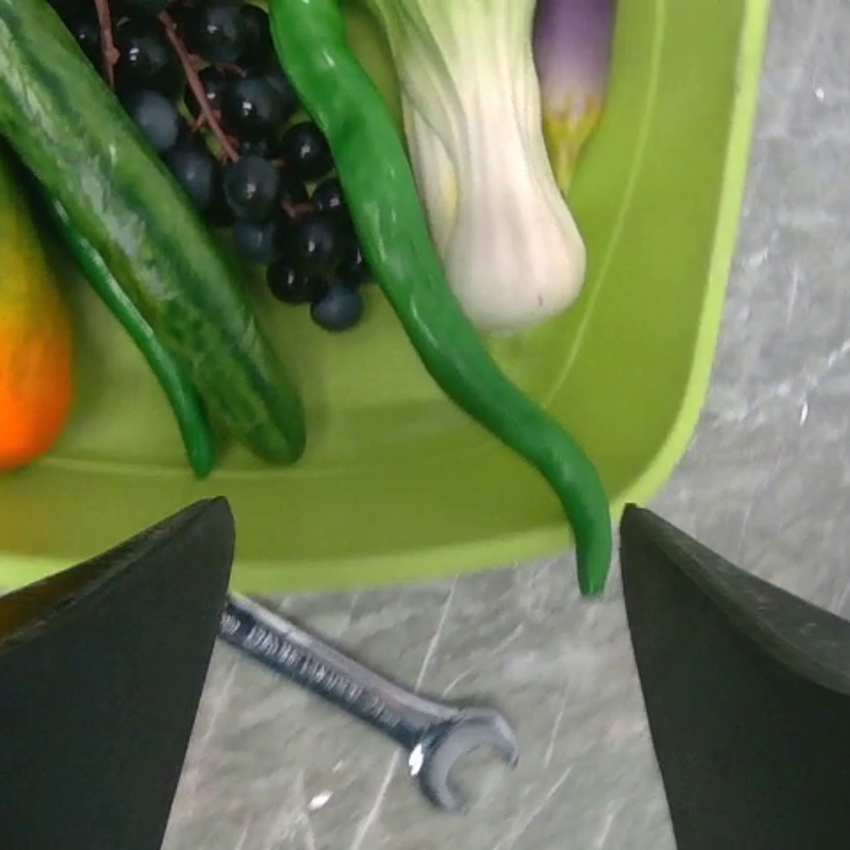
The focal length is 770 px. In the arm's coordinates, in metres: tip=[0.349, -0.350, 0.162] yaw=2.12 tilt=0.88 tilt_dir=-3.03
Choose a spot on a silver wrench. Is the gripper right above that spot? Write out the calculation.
Silver wrench: at (440, 734)
Spot straight below the gripper: (279, 446)
Offset right in the image ≈ 0.072 m
Offset up in the image ≈ -0.129 m
Image right, in the arm's axes = (cos(yaw), sin(yaw)) = (cos(2.12), sin(2.12)) = (-0.522, 0.853)
Image up, in the arm's axes = (-sin(yaw), cos(yaw)) = (-0.853, -0.522)
Move = offset right × image right + offset up × image up = 0.072 × (-0.522, 0.853) + (-0.129) × (-0.853, -0.522) = (0.072, 0.129) m
New position = tip + move = (0.349, -0.350) + (0.072, 0.129) = (0.421, -0.221) m
Length of the move = √(0.072² + 0.129²) = 0.148 m
Lined up (within 0.02 m)? 0.148 ≥ 0.02, so no
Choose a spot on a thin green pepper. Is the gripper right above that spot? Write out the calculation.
Thin green pepper: at (340, 101)
Spot straight below the gripper: (279, 446)
Offset right in the image ≈ 0.016 m
Offset up in the image ≈ 0.106 m
Image right, in the arm's axes = (cos(yaw), sin(yaw)) = (cos(2.12), sin(2.12)) = (-0.522, 0.853)
Image up, in the arm's axes = (-sin(yaw), cos(yaw)) = (-0.853, -0.522)
Move = offset right × image right + offset up × image up = 0.016 × (-0.522, 0.853) + 0.106 × (-0.853, -0.522) = (-0.099, -0.042) m
New position = tip + move = (0.349, -0.350) + (-0.099, -0.042) = (0.250, -0.392) m
Length of the move = √((-0.099)² + (-0.042)²) = 0.108 m
Lined up (within 0.02 m)? 0.108 ≥ 0.02, so no
